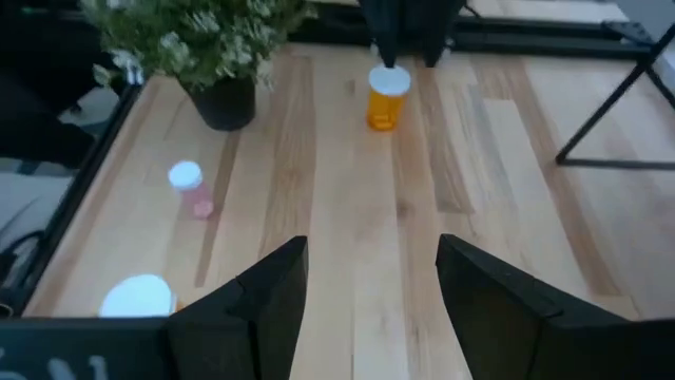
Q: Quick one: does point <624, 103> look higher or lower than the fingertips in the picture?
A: higher
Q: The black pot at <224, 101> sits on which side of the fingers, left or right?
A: left
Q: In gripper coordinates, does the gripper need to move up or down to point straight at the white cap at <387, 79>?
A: up
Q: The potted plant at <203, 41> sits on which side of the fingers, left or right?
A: left
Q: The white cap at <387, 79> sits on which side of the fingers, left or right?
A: right
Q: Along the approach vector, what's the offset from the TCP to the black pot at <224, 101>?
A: 27.7 cm
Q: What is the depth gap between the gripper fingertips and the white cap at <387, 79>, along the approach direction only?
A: 30.0 cm
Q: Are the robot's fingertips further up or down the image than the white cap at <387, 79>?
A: down
